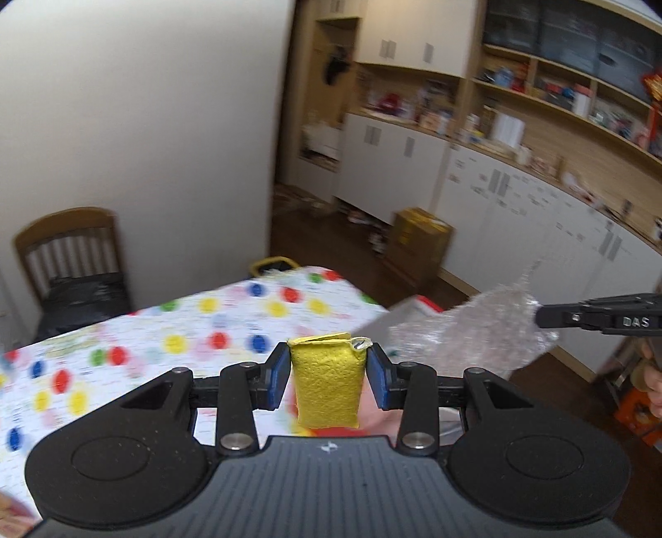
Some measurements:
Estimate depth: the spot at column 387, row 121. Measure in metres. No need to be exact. 2.2 metres.
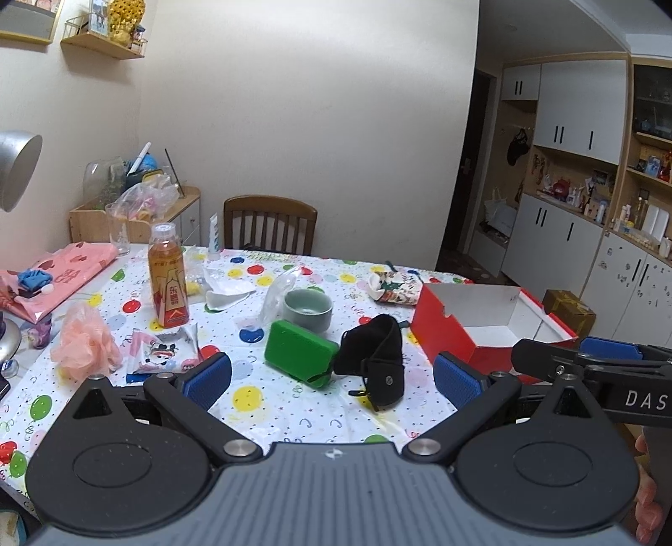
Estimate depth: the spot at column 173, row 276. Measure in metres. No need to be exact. 0.5 metres.
